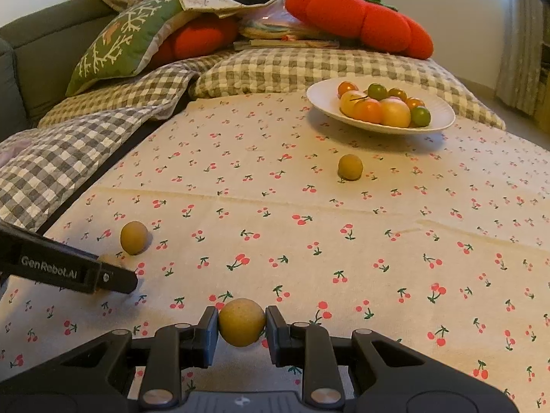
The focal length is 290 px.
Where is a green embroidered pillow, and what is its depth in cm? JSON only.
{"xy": [125, 47], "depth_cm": 47.2}
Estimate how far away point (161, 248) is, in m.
0.245
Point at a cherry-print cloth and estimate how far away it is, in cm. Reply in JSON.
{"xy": [429, 251], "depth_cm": 19.2}
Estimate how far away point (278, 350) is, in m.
0.097
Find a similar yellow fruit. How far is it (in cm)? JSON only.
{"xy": [242, 316], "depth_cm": 13.2}
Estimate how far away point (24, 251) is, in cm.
10.4
